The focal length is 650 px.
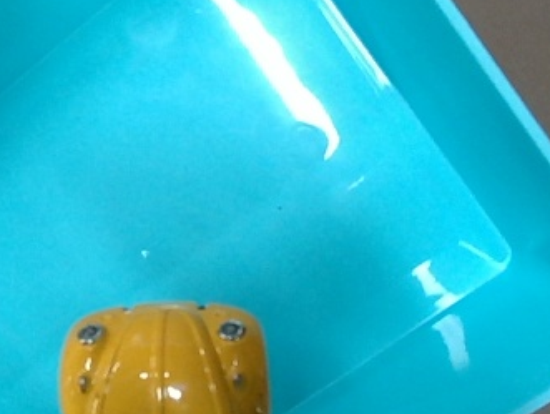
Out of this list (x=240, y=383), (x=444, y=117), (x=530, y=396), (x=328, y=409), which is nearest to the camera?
(x=240, y=383)

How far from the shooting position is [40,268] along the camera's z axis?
0.327 meters

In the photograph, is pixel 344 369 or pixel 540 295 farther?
pixel 344 369

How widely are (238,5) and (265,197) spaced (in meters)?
0.093

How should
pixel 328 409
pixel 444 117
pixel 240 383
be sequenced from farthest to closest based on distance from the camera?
1. pixel 328 409
2. pixel 444 117
3. pixel 240 383

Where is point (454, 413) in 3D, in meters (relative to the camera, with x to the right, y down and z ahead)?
(0.069, 0.080, 0.254)

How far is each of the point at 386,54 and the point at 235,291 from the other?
13.5cm

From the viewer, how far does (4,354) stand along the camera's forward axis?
1.090 ft

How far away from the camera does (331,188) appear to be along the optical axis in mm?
323

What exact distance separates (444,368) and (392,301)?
0.051 meters

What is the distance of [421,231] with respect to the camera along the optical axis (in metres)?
0.325

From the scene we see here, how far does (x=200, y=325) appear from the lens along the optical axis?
14.5 centimetres

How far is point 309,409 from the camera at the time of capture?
0.324 metres

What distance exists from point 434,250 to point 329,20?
122 millimetres

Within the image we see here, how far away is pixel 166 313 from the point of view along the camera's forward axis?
0.480 feet

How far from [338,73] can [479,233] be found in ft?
0.340

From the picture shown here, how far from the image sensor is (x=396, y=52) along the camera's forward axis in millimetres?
286

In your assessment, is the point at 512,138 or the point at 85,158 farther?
the point at 85,158

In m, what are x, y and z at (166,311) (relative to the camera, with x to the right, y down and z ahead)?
(-0.025, 0.024, 0.147)

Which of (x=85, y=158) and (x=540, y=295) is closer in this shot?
(x=540, y=295)

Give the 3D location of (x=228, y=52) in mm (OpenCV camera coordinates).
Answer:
(-23, -75, 316)

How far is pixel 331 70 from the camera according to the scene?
31.7 centimetres

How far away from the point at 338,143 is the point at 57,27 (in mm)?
144
